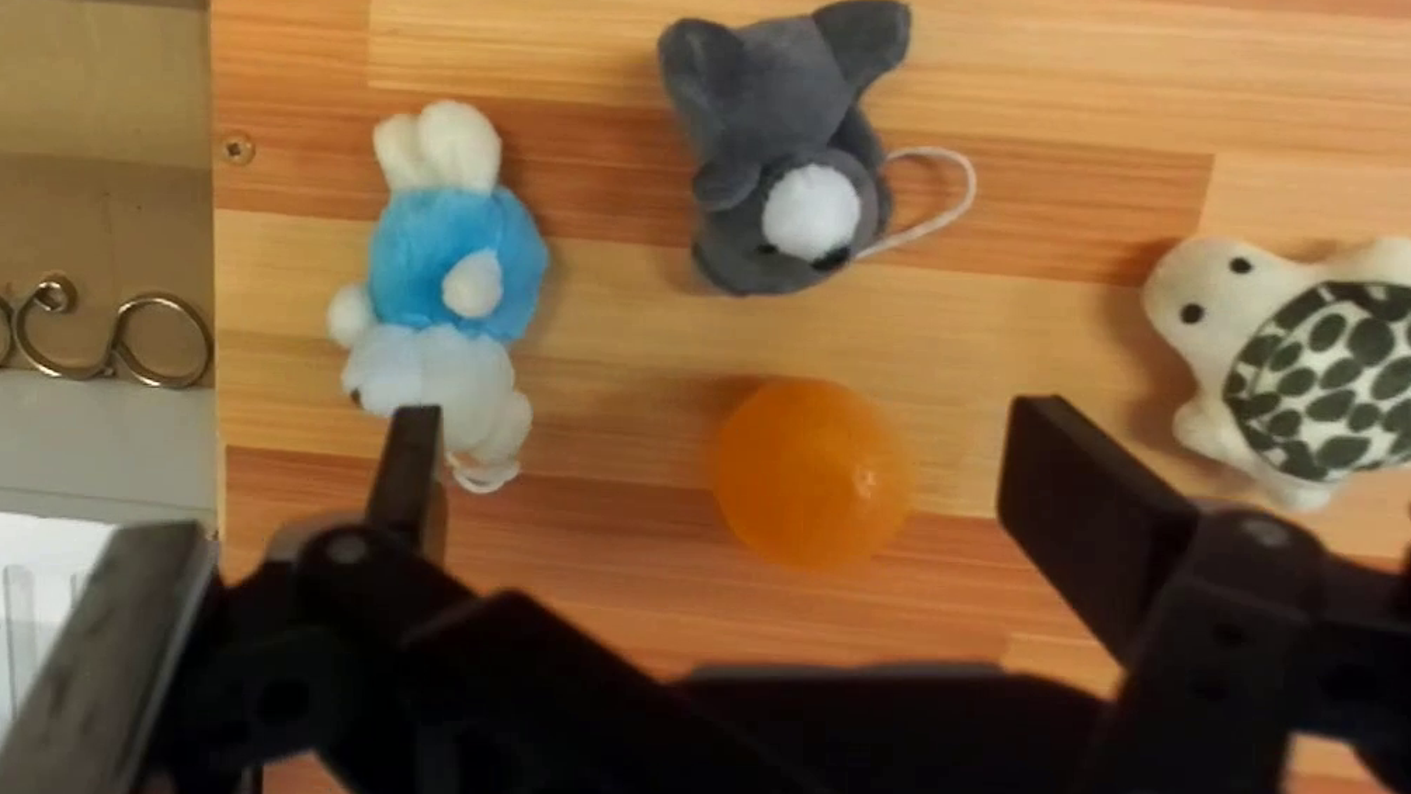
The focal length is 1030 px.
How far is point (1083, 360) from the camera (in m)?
0.246
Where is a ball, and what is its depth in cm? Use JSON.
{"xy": [810, 475], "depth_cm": 23.8}
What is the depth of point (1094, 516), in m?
0.136
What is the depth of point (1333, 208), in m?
0.233
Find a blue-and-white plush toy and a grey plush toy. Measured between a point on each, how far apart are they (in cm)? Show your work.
Blue-and-white plush toy: at (459, 256), depth ≈ 21.6 cm
Grey plush toy: at (781, 145), depth ≈ 20.4 cm
Difference in the image plane ≈ 6.8 cm
Depth difference = 21.6 - 20.4 = 1.2 cm
Straight-line distance = sqrt(difference in the image plane^2 + depth difference^2) = sqrt(6.8^2 + 1.2^2) = 6.9 cm
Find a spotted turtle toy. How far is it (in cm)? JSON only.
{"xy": [1341, 363], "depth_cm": 21.0}
